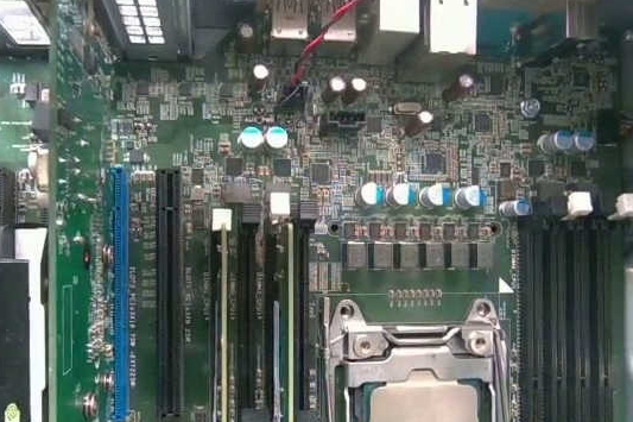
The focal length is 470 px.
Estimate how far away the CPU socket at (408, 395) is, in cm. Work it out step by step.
Physical size: about 7.3 cm
Edges: (326, 395), (507, 395)
Apparent size = 507 - 326 = 181 px
Distance from the camera = focal length * physical size / apparent size = 470 * 7.3 / 181 = 19.0 cm
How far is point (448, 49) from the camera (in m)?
0.16
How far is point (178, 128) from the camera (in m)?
0.18
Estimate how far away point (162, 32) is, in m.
0.16
